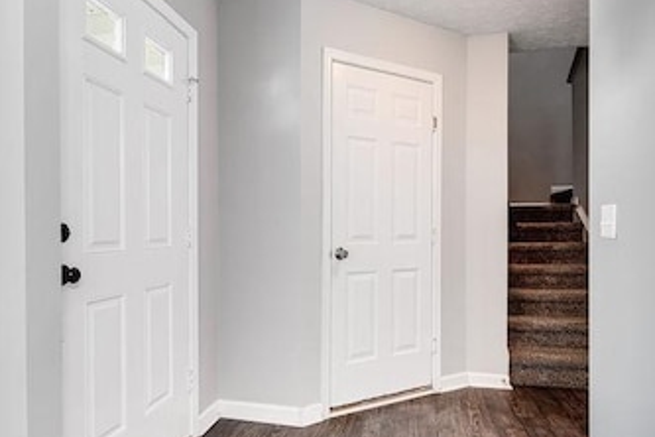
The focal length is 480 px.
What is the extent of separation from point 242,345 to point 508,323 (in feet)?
6.66

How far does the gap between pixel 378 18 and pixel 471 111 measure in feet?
3.12

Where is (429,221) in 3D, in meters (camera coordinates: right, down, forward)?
(0.66, 0.02, 3.22)

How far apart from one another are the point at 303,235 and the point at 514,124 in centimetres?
507

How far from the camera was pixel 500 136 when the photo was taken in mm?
3404

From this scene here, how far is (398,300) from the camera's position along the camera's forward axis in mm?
3059

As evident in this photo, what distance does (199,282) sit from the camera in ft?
8.16

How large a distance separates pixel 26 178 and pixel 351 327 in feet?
6.71

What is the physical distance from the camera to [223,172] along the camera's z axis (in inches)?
108

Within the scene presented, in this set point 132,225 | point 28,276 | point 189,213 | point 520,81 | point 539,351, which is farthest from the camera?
point 520,81

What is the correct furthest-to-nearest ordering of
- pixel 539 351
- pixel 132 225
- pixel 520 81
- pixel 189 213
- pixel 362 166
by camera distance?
1. pixel 520 81
2. pixel 539 351
3. pixel 362 166
4. pixel 189 213
5. pixel 132 225

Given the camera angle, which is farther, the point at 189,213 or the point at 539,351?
the point at 539,351

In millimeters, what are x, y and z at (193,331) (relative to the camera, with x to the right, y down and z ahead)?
(-696, 584, 2415)

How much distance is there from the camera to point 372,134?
2.97 m

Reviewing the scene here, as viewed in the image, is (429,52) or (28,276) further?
(429,52)

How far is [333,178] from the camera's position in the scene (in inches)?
110

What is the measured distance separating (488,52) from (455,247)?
4.51 feet

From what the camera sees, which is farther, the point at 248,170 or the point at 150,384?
the point at 248,170

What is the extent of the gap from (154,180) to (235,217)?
0.71 metres

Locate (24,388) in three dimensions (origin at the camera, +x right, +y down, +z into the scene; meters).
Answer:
(-0.77, 0.43, 1.16)

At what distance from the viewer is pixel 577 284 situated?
395cm

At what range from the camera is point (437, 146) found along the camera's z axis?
325 centimetres

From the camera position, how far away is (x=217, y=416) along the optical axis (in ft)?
8.69
